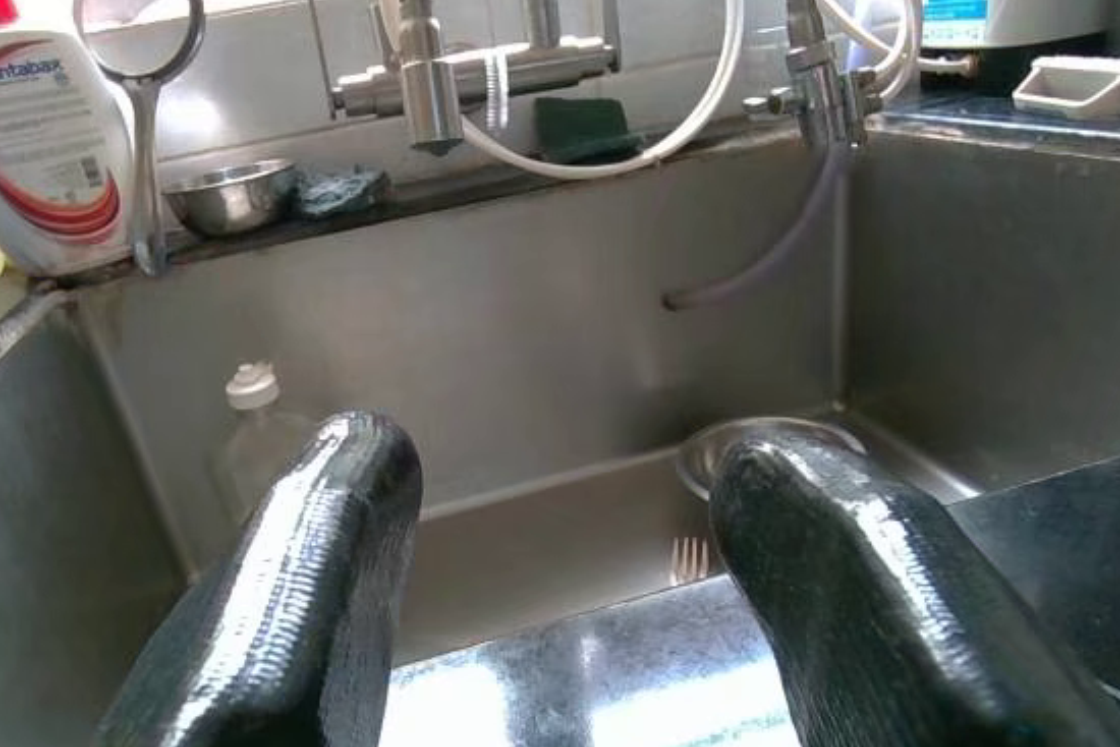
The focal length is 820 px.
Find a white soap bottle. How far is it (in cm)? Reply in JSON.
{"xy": [31, 123], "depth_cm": 45.2}
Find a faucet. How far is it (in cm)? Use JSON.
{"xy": [424, 86], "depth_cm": 32.5}
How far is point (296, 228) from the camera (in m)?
0.503
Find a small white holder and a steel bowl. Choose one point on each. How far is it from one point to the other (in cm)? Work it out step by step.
Small white holder: pixel (1068, 86), depth ≈ 44.0 cm
Steel bowl: pixel (225, 202), depth ≈ 49.1 cm
Offset across the image ≈ 48.0 cm
Depth offset = 49.1 - 44.0 = 5.1 cm
Distance = √(offset across the image² + depth offset²) = √(48.0² + 5.1²) = 48.3 cm
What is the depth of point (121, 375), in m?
0.507
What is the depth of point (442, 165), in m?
0.544
